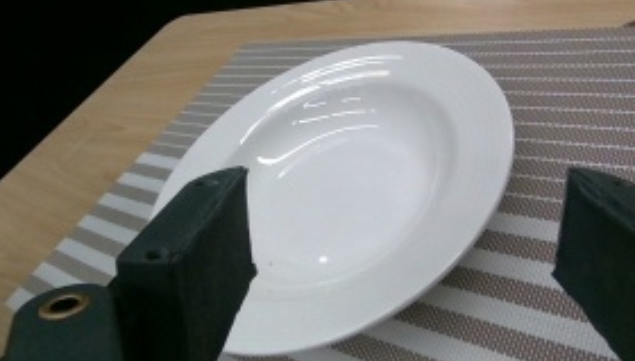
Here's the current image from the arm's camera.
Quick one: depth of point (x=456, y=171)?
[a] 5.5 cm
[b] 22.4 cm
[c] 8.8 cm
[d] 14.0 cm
[b]

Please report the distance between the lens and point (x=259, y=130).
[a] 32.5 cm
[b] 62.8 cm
[a]

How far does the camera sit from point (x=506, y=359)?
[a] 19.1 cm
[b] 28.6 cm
[a]

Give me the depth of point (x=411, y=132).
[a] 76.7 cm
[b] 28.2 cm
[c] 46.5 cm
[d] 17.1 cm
[b]

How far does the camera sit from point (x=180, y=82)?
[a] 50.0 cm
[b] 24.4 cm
[a]

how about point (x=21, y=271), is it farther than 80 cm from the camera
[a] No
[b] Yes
[a]

